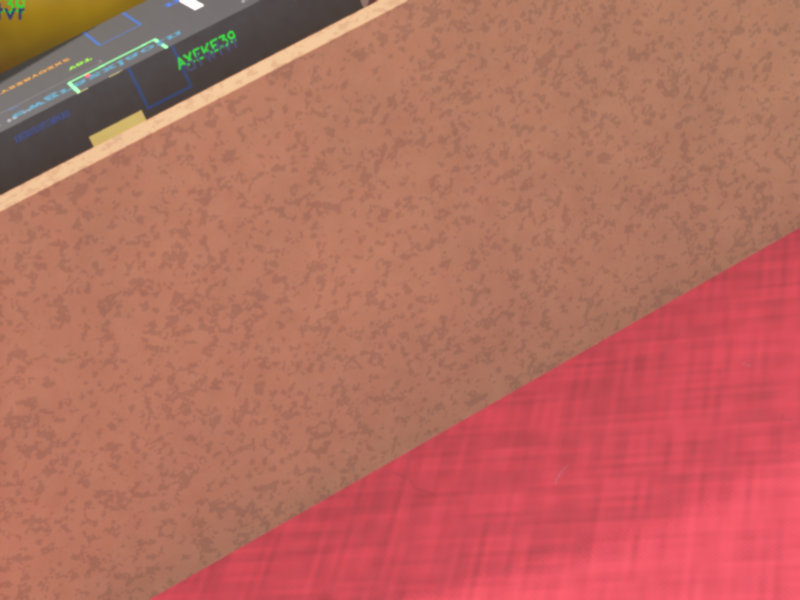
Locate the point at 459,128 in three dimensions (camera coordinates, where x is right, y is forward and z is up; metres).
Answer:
(0.014, 0.424, 0.042)

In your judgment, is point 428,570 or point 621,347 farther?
point 621,347

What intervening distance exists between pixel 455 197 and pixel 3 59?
15.3cm

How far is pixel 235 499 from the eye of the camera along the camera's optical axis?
448 millimetres

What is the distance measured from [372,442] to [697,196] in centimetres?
10.9

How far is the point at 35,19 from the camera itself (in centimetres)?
49.7

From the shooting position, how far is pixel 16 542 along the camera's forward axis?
42.5 centimetres

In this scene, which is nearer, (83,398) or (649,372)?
(83,398)

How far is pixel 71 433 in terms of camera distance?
0.42 m

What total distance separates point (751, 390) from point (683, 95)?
0.255ft

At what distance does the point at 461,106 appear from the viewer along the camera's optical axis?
1.382 feet

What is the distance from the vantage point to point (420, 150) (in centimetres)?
42.2

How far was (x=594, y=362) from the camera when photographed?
470mm

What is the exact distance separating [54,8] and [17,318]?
134mm

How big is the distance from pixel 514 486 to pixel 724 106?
0.11 metres

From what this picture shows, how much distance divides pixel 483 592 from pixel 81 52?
0.592ft

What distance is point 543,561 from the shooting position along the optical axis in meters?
0.42

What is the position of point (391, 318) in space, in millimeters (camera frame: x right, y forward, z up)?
(-2, 442, -5)

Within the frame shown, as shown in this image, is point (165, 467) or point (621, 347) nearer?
point (165, 467)

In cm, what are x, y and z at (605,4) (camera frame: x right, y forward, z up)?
(5.0, 42.6, 7.2)

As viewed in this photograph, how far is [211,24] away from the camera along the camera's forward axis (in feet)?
1.45
